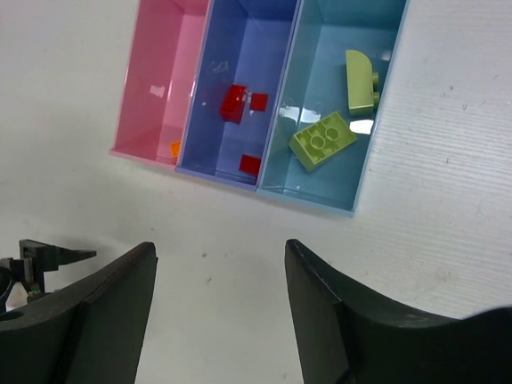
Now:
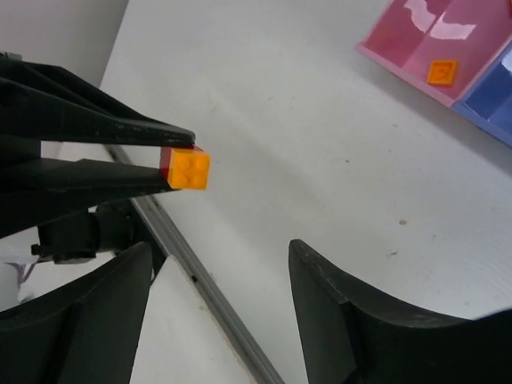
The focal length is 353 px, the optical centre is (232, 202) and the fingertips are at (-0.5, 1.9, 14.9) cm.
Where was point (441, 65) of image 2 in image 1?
[176, 145]
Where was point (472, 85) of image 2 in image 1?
[180, 155]
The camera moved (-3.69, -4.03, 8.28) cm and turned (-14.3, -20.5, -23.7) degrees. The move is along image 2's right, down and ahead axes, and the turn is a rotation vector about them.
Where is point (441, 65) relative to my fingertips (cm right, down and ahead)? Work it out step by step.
In image 1: (176, 145)
Lens distortion: small
Corrected for the turn = (176, 145) rotated by (14.3, 20.5, 23.7) degrees = (352, 56)
Parallax in x = 352 - 441 = -89 px
Pixels from centre = 352 - 232 = 120 px
Depth = (focal length * move right - pixels from centre * move ahead) / parallax = (353 * (-3.69) - 120 * 8.28) / (-89) = (-1302.57 - 993.6) / (-89) = -2296.17 / (-89) = 25.8 cm
Right of the camera: about 15.5 cm
Down from the camera: about -10.1 cm
From the fingertips = (right, down, depth) - fingertips = (15.5, -10.1, 25.8) - (-0.5, 1.9, 14.9) = (16.0, -12.0, 10.9) cm
If I closed now, would that point be between the fingertips? no
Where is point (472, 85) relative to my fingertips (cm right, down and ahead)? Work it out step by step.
In image 1: (180, 155)
Lens distortion: small
Corrected for the turn = (180, 155) rotated by (14.3, 20.5, 23.7) degrees = (351, 68)
Parallax in x = 351 - 472 = -121 px
Pixels from centre = 351 - 232 = 119 px
Depth = (focal length * move right - pixels from centre * move ahead) / parallax = (353 * (-3.69) - 119 * 8.28) / (-121) = (-1302.57 - 985.32) / (-121) = -2287.89 / (-121) = 18.9 cm
Right of the camera: about 13.1 cm
Down from the camera: about -6.3 cm
From the fingertips = (right, down, depth) - fingertips = (13.1, -6.3, 18.9) - (-0.5, 1.9, 14.9) = (13.6, -8.2, 4.0) cm
If I closed now, would that point be between the fingertips? no
